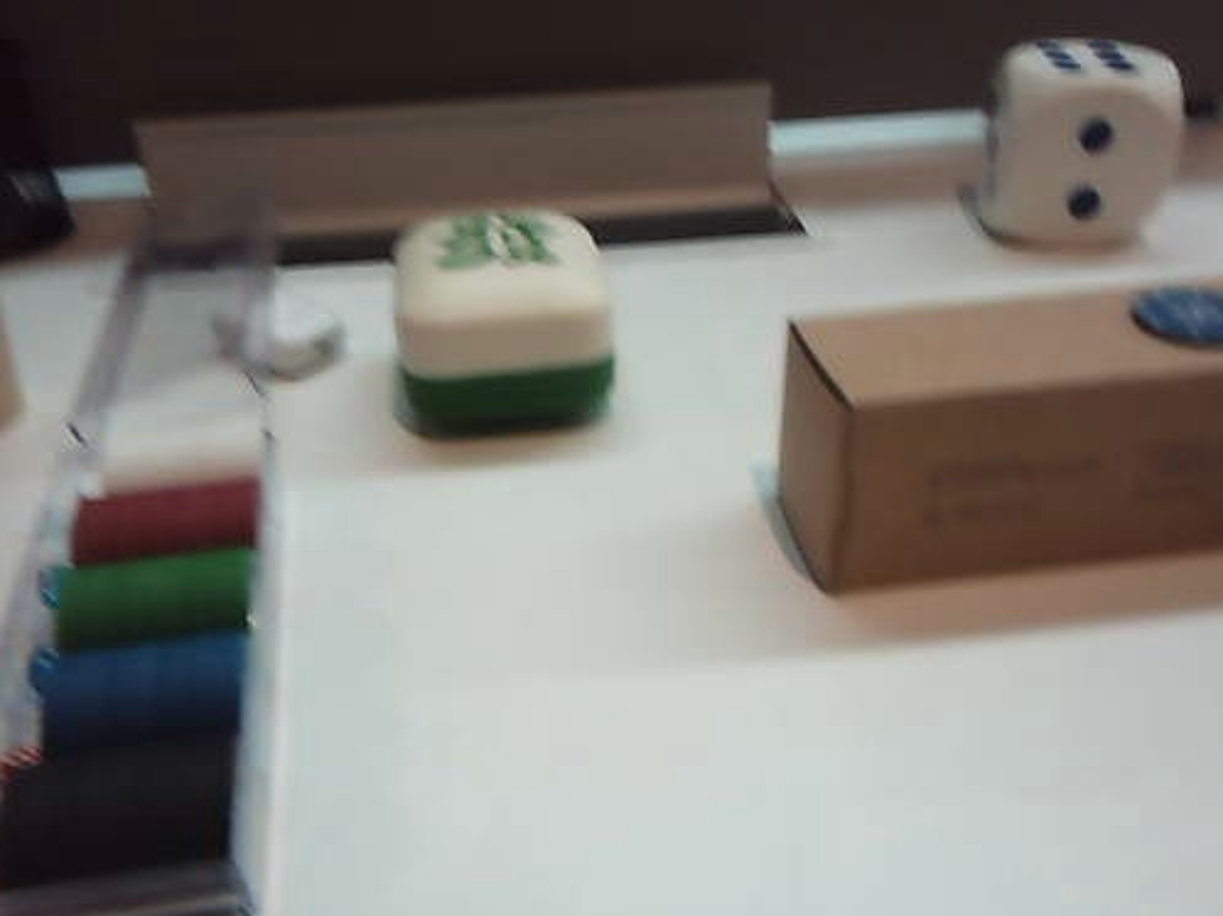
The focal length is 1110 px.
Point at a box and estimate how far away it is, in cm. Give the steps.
Position in the image: (1022, 430)
Endpoints: (1047, 298), (1072, 560)
Span in the image = √((1072 - 1047)² + (560 - 298)²) = 263 px
True span ≈ 8.7 cm
Depth = focal length · true span / span in the image = 1110 · 8.7 / 263 = 36.7 cm
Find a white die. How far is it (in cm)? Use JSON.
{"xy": [1086, 109], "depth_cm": 54.0}
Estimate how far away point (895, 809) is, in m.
0.29
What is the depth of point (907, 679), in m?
0.33
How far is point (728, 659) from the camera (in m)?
0.34
